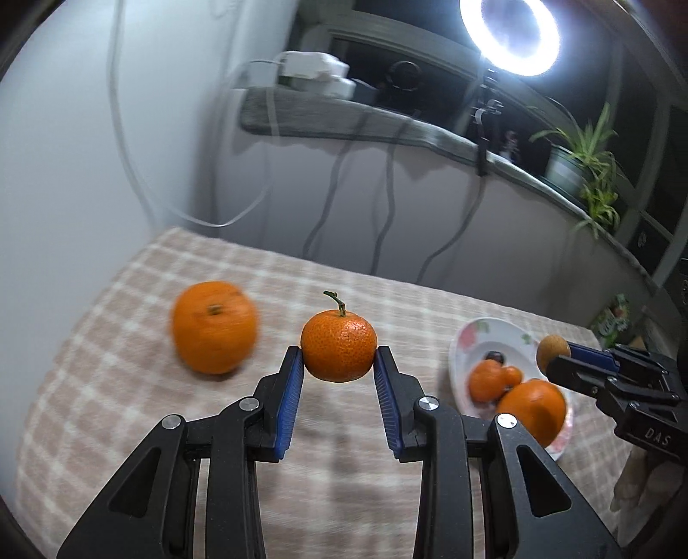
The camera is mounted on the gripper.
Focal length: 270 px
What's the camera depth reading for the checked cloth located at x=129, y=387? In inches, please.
5.8

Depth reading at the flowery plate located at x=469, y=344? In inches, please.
9.4

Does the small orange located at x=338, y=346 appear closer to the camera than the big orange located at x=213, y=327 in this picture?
Yes

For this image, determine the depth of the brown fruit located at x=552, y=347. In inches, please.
4.8

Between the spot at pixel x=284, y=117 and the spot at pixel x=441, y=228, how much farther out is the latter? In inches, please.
4.7

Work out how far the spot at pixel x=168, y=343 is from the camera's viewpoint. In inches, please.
7.5

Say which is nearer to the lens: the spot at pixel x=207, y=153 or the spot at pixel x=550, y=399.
spot at pixel x=550, y=399

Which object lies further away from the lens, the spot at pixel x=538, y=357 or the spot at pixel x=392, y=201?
spot at pixel x=392, y=201

